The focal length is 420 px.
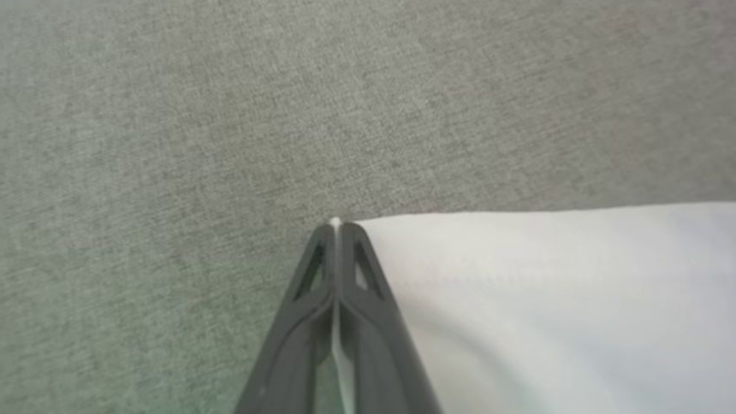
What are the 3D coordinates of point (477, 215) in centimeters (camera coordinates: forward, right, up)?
(9.9, 2.5, -0.2)

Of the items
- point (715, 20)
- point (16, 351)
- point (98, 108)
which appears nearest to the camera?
point (16, 351)

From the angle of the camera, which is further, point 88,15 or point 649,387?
point 88,15

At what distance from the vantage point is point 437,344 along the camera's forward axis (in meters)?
0.092

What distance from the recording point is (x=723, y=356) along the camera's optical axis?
0.095 meters

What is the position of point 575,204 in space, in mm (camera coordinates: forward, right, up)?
(103, 49, 0)

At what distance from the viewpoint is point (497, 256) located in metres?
0.097

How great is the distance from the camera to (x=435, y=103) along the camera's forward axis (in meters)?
0.108

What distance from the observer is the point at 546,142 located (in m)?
0.107

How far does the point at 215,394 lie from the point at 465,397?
0.175ft

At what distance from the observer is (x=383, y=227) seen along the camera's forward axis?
97mm

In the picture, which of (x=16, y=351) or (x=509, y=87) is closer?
(x=16, y=351)

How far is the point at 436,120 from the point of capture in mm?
106

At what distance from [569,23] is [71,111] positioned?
0.136m

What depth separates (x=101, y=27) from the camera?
0.114 metres

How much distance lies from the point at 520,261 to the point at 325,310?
0.156ft

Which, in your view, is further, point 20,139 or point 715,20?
point 715,20

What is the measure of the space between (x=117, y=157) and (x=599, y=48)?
129mm

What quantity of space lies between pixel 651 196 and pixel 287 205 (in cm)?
8.8

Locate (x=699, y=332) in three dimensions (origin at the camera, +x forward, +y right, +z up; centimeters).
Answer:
(9.6, 7.5, -2.8)

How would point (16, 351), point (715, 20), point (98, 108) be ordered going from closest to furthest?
1. point (16, 351)
2. point (98, 108)
3. point (715, 20)

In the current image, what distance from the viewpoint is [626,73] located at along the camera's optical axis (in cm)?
11.6

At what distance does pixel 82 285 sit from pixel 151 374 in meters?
0.026
